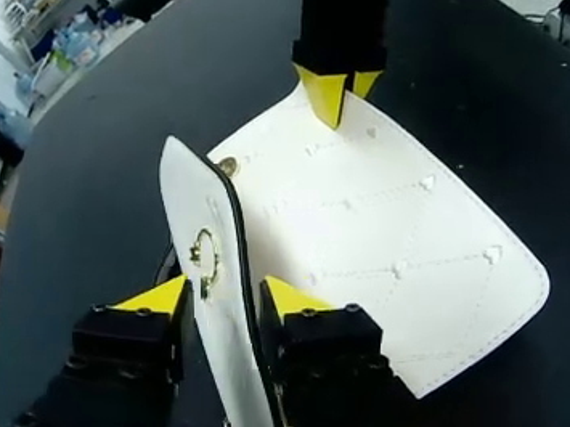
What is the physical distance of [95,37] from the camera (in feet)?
9.847

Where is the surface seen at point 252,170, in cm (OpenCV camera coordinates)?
(-2.0, -2.6, 20.8)

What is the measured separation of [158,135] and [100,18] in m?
4.287

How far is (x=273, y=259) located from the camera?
0.569 ft

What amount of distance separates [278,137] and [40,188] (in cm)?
41.9

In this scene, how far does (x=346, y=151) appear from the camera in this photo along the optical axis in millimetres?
184

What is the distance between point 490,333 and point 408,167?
88mm

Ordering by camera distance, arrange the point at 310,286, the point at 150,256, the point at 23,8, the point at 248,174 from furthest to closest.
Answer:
1. the point at 23,8
2. the point at 150,256
3. the point at 248,174
4. the point at 310,286

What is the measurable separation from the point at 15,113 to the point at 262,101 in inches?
143.76

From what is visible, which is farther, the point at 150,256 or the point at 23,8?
the point at 23,8

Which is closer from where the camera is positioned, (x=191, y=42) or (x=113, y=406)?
(x=113, y=406)

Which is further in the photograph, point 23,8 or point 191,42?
point 23,8

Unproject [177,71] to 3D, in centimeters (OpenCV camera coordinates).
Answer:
(-13.3, -17.8, 38.4)

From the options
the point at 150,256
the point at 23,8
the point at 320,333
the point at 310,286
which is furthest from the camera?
the point at 23,8

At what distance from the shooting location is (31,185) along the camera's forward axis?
448 mm

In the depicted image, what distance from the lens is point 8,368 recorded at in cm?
27.8

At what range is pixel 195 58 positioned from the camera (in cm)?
38.0

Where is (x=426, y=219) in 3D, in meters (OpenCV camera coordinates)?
(0.064, 0.004, 0.144)

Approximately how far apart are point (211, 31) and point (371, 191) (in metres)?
0.354

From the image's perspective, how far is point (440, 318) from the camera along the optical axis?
0.121 meters

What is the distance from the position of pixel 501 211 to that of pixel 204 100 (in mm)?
290

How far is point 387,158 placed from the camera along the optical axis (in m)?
0.168

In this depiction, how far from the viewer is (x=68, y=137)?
45.2cm
